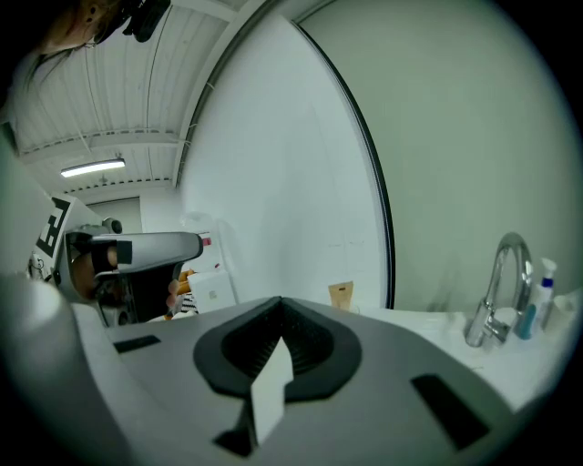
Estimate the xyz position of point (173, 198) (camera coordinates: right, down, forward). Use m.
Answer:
(-2.852, -0.798, 2.715)

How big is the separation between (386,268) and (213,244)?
1.020m

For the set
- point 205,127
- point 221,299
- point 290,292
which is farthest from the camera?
point 205,127

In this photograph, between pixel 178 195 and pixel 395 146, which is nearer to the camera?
pixel 395 146

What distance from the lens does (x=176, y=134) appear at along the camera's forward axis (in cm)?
142.4

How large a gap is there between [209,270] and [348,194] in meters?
0.991

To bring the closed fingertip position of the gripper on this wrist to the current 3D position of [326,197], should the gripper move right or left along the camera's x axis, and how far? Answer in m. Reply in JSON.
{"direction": "right", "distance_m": 0.113}

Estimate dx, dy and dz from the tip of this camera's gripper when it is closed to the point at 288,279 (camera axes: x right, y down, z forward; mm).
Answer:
(-2, 152, 457)

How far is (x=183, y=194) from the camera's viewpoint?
7.655 ft

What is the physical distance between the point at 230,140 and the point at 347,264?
93.1 centimetres

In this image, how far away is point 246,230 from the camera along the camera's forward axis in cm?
73.0

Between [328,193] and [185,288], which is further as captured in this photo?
[185,288]

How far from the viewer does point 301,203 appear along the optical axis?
457 mm

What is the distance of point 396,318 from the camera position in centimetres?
27.6

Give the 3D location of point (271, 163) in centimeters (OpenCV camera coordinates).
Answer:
(-7.5, -27.5, 51.9)

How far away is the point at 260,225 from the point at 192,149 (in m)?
1.841

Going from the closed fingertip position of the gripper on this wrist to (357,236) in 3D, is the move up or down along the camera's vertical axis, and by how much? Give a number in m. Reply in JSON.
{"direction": "up", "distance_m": 0.041}

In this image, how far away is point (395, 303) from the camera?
1.287 ft

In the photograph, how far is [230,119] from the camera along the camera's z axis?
70.8 cm

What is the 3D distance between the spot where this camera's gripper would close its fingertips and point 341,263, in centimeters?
32.8

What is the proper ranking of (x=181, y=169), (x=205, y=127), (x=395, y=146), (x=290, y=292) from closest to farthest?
(x=395, y=146) → (x=290, y=292) → (x=205, y=127) → (x=181, y=169)

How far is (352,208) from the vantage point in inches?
13.54

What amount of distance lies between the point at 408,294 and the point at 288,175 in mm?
600

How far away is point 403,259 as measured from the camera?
14.72 inches

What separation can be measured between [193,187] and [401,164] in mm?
2085

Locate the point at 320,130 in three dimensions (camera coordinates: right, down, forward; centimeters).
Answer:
(9.0, -30.7, 35.9)

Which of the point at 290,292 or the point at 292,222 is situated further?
the point at 290,292
